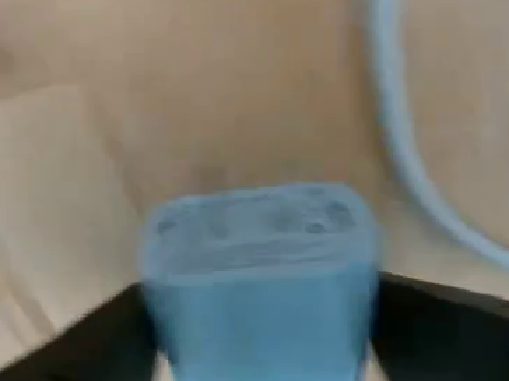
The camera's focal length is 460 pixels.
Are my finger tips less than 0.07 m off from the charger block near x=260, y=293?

yes

